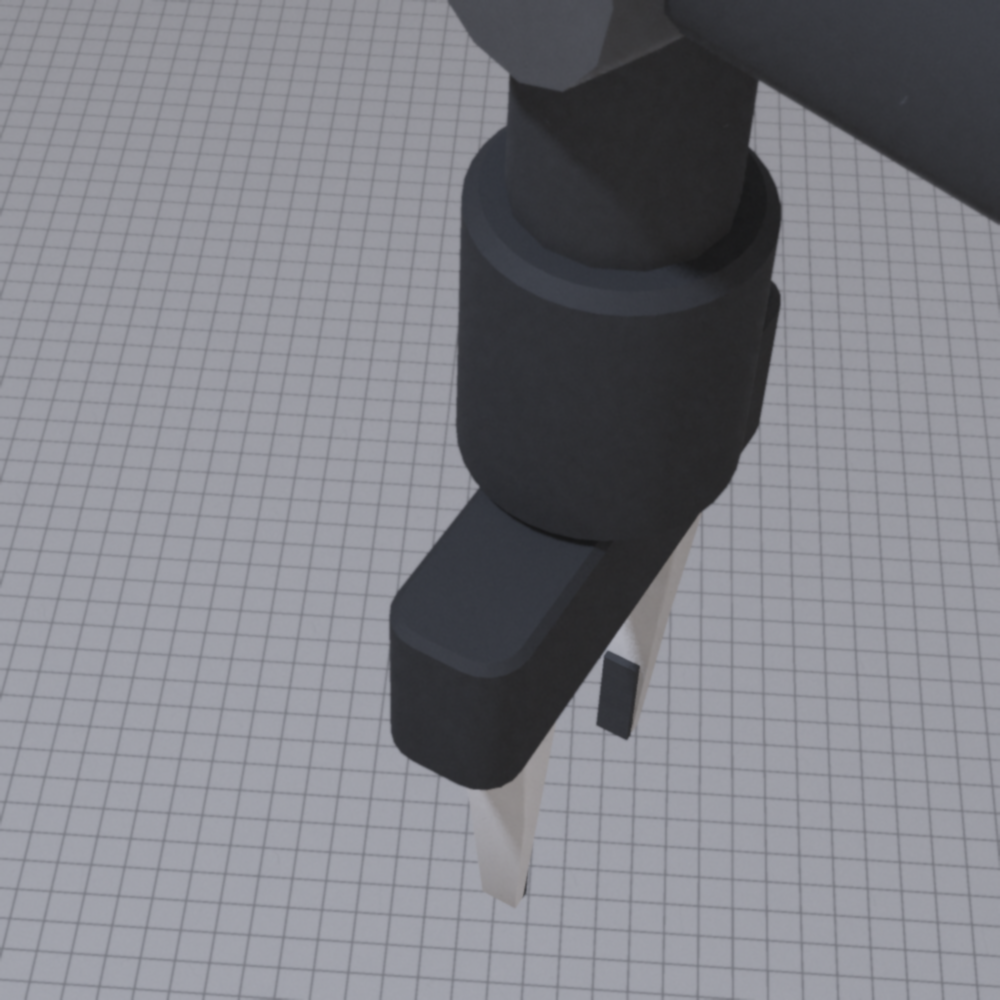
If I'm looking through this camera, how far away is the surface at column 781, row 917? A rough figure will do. approximately 65 in
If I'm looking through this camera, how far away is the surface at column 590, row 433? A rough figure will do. approximately 16 in
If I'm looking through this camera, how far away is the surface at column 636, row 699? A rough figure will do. approximately 22 in
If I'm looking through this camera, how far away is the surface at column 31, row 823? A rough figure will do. approximately 66 in
